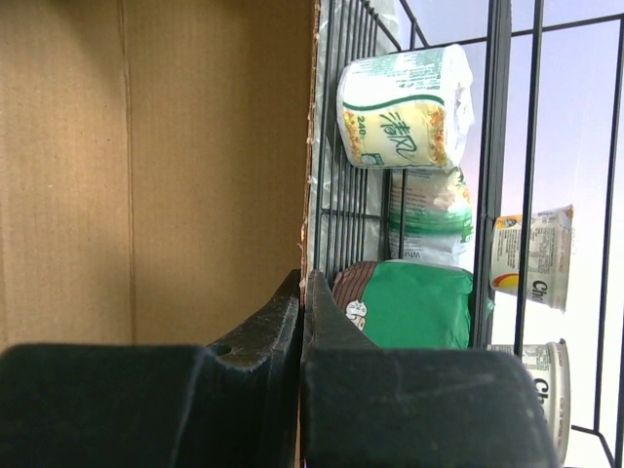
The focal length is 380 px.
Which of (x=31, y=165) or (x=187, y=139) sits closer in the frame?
(x=31, y=165)

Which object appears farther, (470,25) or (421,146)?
(470,25)

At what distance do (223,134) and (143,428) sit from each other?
0.139m

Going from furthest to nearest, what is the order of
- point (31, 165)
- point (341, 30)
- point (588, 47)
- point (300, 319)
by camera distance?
point (588, 47) > point (341, 30) > point (31, 165) > point (300, 319)

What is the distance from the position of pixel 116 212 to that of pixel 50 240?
0.027 m

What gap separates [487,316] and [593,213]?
391mm

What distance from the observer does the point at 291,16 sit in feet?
0.481

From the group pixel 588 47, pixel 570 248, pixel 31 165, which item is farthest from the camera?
pixel 588 47

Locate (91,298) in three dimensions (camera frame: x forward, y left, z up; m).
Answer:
(0.157, 0.094, -0.028)

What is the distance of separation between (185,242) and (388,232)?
36.2 cm

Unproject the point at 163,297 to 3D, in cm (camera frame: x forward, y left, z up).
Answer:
(16.8, 6.8, -2.9)

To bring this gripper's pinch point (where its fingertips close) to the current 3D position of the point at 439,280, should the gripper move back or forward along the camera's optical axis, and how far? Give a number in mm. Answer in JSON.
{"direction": "forward", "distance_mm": 168}

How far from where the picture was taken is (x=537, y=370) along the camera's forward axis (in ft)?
0.907

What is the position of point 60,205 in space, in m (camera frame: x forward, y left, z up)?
(0.141, 0.096, 0.010)

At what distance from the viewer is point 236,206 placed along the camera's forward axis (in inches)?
6.17

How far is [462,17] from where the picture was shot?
19.89 inches

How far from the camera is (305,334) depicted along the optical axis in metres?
0.086

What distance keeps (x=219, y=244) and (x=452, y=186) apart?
1.121 feet

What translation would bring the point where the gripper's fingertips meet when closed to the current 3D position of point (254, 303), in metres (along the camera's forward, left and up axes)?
(0.010, 0.021, -0.011)

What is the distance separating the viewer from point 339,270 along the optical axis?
386 millimetres

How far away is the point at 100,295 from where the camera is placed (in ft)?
0.526

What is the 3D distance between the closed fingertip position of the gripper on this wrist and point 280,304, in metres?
0.043

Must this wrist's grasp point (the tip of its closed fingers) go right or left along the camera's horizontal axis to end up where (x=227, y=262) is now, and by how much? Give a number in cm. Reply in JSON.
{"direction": "left", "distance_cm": 3.3}

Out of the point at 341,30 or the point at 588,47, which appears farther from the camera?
the point at 588,47

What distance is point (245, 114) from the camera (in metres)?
0.153

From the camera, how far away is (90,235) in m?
0.152

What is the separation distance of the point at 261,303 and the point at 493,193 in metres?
0.259
